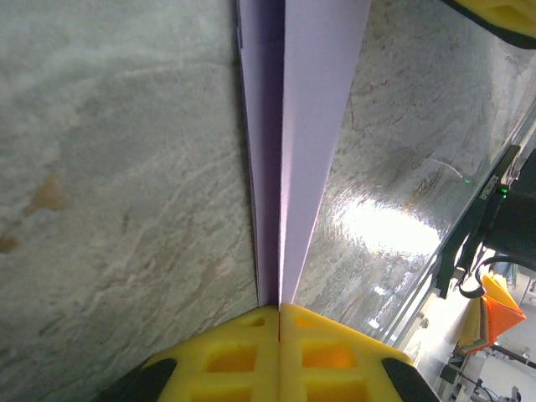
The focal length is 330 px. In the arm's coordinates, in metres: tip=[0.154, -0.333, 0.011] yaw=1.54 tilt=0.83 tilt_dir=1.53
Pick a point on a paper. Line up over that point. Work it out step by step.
Paper: at (310, 126)
Spot straight below the gripper: (271, 321)
Gap right in the image ~ 0.012 m
Gap up in the image ~ 0.054 m
Image right, in the arm's axes = (cos(yaw), sin(yaw)) = (cos(1.54), sin(1.54)) = (0.031, 1.000)
Image up, in the arm's axes = (-sin(yaw), cos(yaw)) = (-1.000, 0.031)
Move = gap right * image right + gap up * image up = 0.012 * (0.031, 1.000) + 0.054 * (-1.000, 0.031) = (-0.054, 0.014) m
Target = tip + move = (0.154, -0.333) + (-0.054, 0.014) = (0.100, -0.319) m
Distance to move = sqrt((-0.054)**2 + 0.014**2) = 0.056 m
Lined up to begin with (within 0.02 m)? 0.056 >= 0.02, so no
